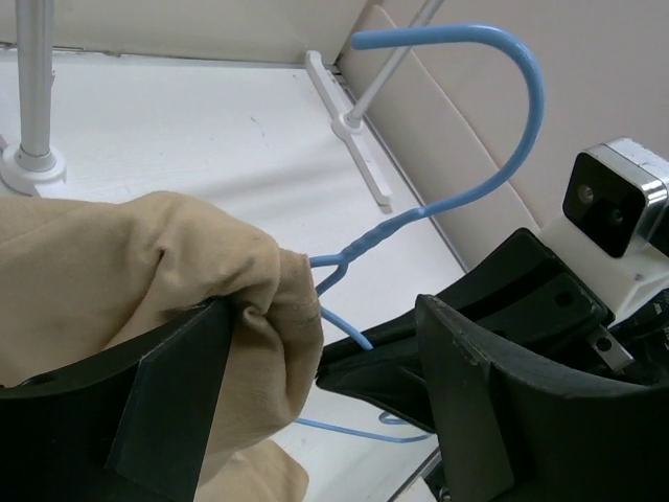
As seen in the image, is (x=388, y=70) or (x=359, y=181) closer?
(x=388, y=70)

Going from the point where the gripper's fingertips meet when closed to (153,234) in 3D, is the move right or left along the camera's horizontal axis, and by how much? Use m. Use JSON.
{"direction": "left", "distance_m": 0.055}

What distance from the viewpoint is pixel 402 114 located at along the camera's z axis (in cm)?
84.9

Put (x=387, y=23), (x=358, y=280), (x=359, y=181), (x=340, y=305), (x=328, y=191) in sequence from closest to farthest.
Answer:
(x=340, y=305) → (x=358, y=280) → (x=328, y=191) → (x=359, y=181) → (x=387, y=23)

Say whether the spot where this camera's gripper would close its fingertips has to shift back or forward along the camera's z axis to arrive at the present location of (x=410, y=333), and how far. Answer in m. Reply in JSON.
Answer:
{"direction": "forward", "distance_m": 0.041}

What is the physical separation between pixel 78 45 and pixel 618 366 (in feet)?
2.362

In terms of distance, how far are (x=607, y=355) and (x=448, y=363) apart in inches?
4.67

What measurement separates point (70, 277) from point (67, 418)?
0.094m

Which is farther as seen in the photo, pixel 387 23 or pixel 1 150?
pixel 387 23

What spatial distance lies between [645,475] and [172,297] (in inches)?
4.93

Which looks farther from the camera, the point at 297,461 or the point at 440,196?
the point at 440,196

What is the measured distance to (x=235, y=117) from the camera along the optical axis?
66.4 cm

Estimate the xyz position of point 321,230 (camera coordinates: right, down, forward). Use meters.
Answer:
(-0.025, -0.041, 0.644)

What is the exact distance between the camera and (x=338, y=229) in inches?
26.17

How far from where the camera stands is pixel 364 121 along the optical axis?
34.63 inches

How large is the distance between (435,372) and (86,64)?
0.657 metres

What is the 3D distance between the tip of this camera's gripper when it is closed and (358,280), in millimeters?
488

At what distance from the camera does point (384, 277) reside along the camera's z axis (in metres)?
0.670

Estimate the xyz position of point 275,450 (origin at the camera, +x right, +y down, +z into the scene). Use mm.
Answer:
(-68, 213, 449)

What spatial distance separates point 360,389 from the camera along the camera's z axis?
0.618 ft

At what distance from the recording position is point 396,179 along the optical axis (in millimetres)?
816

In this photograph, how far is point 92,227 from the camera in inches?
5.26

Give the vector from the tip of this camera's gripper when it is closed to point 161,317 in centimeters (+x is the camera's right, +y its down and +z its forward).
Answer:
(-5.3, 0.4, -1.3)

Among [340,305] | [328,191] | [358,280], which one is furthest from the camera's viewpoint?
[328,191]

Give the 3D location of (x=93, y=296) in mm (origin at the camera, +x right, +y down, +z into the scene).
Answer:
(-84, 14, 140)

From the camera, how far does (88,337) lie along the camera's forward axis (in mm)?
147

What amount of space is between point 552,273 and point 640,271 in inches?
1.40
